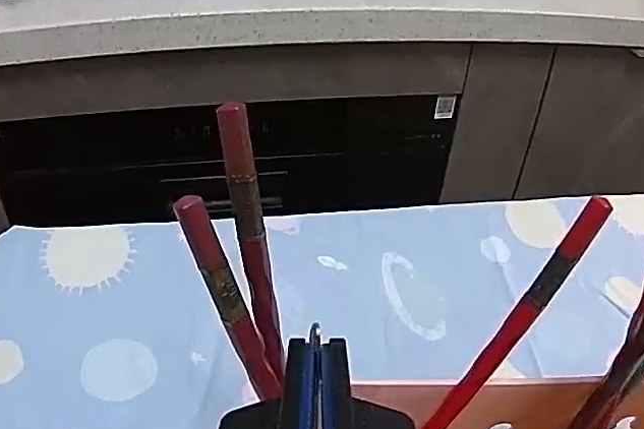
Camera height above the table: 325 mm
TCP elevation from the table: 213 mm
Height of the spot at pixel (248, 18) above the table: 41 mm
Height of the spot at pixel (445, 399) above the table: 138 mm
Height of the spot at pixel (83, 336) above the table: 0 mm
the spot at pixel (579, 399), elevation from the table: 133 mm
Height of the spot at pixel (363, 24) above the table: 31 mm
